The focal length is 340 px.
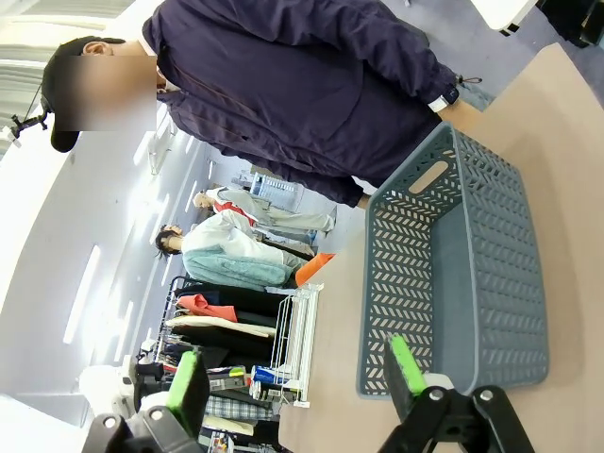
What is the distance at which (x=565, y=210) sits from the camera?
28.6 cm

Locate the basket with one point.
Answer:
(452, 275)
